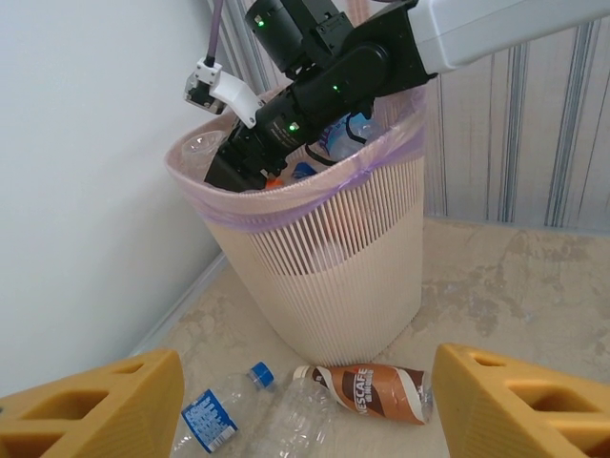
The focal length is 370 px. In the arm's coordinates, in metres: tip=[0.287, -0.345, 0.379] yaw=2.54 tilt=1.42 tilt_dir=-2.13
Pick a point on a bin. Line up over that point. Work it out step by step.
Bin: pixel (334, 277)
Where the gripper would land: below the picture
Gap right in the picture ≈ -0.016 m
Gap up in the picture ≈ 0.216 m
Picture right, in the arm's axes = (cos(yaw), sin(yaw)) = (cos(2.54), sin(2.54)) = (-0.824, 0.566)
Picture up, in the arm's axes = (-sin(yaw), cos(yaw)) = (-0.566, -0.824)
Move = gap right · picture right + gap up · picture up = -0.016 · (-0.824, 0.566) + 0.216 · (-0.566, -0.824) = (-0.109, -0.187) m
Goal = tip + move = (0.287, -0.345) + (-0.109, -0.187) = (0.178, -0.532) m
Length of the move = √((-0.109)² + (-0.187)²) = 0.216 m
Already lined up (within 0.02 m)? 0.216 ≥ 0.02, so no
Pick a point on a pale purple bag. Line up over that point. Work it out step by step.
Pale purple bag: pixel (376, 162)
Where the gripper would land: below the picture
Gap right in the picture ≈ 0.045 m
Gap up in the picture ≈ 0.236 m
Picture right, in the arm's axes = (cos(yaw), sin(yaw)) = (cos(2.54), sin(2.54)) = (-0.824, 0.566)
Picture up, in the arm's axes = (-sin(yaw), cos(yaw)) = (-0.566, -0.824)
Move = gap right · picture right + gap up · picture up = 0.045 · (-0.824, 0.566) + 0.236 · (-0.566, -0.824) = (-0.171, -0.169) m
Goal = tip + move = (0.287, -0.345) + (-0.171, -0.169) = (0.116, -0.514) m
Length of the move = √((-0.171)² + (-0.169)²) = 0.240 m
Already lined up (within 0.02 m)? 0.240 ≥ 0.02, so no
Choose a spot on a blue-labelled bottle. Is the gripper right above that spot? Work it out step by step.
Blue-labelled bottle: pixel (217, 412)
Where the gripper would land: below the picture
Gap right in the picture ≈ -0.187 m
Gap up in the picture ≈ 0.171 m
Picture right, in the arm's axes = (cos(yaw), sin(yaw)) = (cos(2.54), sin(2.54)) = (-0.824, 0.566)
Picture up, in the arm's axes = (-sin(yaw), cos(yaw)) = (-0.566, -0.824)
Move = gap right · picture right + gap up · picture up = -0.187 · (-0.824, 0.566) + 0.171 · (-0.566, -0.824) = (0.057, -0.247) m
Goal = tip + move = (0.287, -0.345) + (0.057, -0.247) = (0.344, -0.592) m
Length of the move = √(0.057² + (-0.247)²) = 0.253 m
Lined up (within 0.02 m)? 0.253 ≥ 0.02, so no
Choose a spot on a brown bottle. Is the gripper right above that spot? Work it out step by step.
Brown bottle: pixel (370, 391)
Where the gripper would land: below the picture
Gap right in the picture ≈ -0.007 m
Gap up in the picture ≈ 0.167 m
Picture right, in the arm's axes = (cos(yaw), sin(yaw)) = (cos(2.54), sin(2.54)) = (-0.824, 0.566)
Picture up, in the arm's axes = (-sin(yaw), cos(yaw)) = (-0.566, -0.824)
Move = gap right · picture right + gap up · picture up = -0.007 · (-0.824, 0.566) + 0.167 · (-0.566, -0.824) = (-0.089, -0.142) m
Goal = tip + move = (0.287, -0.345) + (-0.089, -0.142) = (0.198, -0.487) m
Length of the move = √((-0.089)² + (-0.142)²) = 0.168 m
Lined up (within 0.02 m)? 0.168 ≥ 0.02, so no
